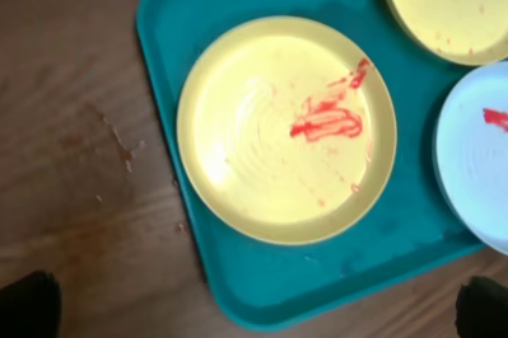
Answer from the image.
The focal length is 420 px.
the plate at column 288, row 125 offset from the gripper tips along pointing direction	25.6 cm
the plate at column 288, row 125 lateral position vs fingertips	right 2.4 cm
